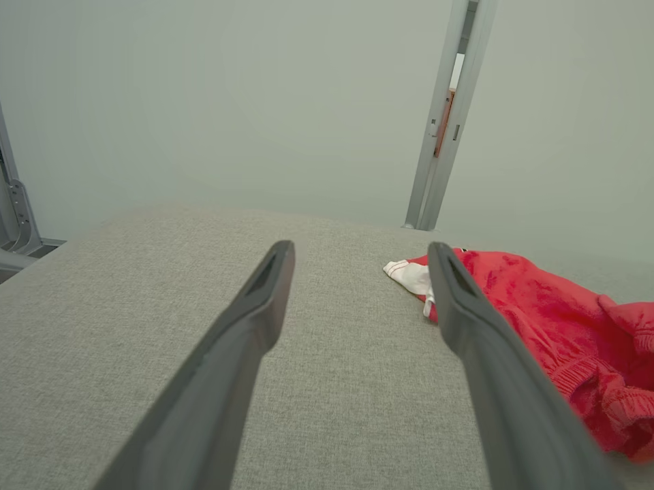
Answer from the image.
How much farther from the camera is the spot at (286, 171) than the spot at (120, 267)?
44.8 centimeters

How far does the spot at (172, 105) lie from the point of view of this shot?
75.8 centimeters

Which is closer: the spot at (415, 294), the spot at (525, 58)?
the spot at (415, 294)

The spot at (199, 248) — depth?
40.1 centimeters

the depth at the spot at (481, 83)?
67.1 centimeters

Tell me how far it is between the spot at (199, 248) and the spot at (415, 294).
25.3 centimeters

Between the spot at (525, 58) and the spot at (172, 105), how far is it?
77.1 centimeters

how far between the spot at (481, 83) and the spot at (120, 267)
72.6 centimeters

